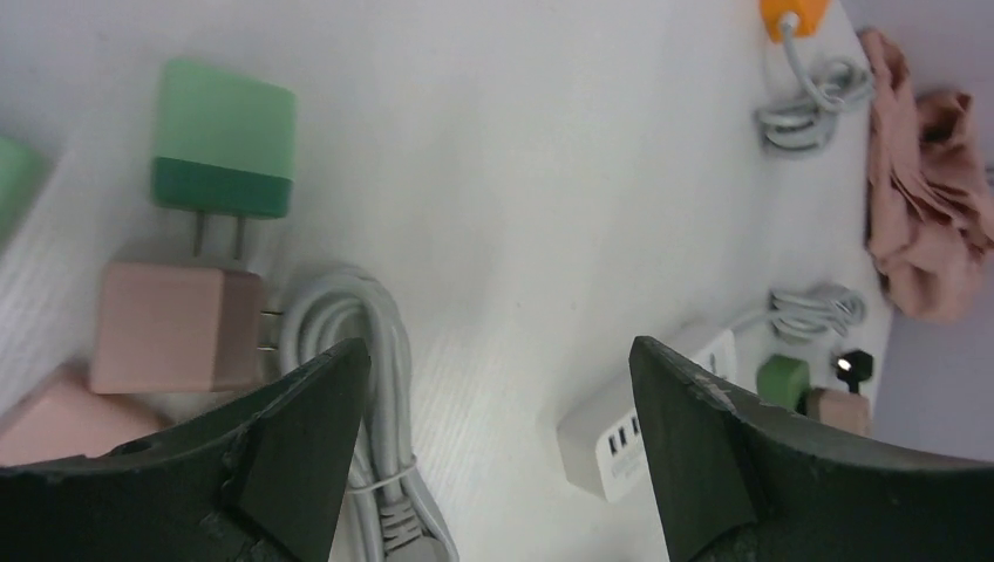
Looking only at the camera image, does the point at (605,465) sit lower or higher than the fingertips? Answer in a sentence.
In the camera image, the point at (605,465) appears lower than the fingertips.

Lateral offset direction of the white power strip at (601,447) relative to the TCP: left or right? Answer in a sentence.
Pretty sure it's right.

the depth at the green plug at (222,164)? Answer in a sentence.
The green plug at (222,164) sits about 17 centimetres away.

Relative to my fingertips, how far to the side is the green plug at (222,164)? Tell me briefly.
For the green plug at (222,164): 9 centimetres left.

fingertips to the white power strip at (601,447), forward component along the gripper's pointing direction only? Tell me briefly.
Close to 3 centimetres.

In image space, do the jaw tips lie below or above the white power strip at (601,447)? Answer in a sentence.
The jaw tips appear above the white power strip at (601,447) in the photo.

